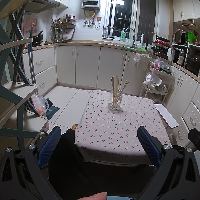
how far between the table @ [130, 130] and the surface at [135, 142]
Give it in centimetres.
around 8.1 cm
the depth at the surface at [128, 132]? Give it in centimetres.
around 48.2 cm
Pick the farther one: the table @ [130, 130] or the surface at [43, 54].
the surface at [43, 54]
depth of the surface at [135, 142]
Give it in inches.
around 16.6 in
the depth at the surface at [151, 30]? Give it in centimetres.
around 141.1 cm
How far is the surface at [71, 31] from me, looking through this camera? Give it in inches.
around 60.6 in
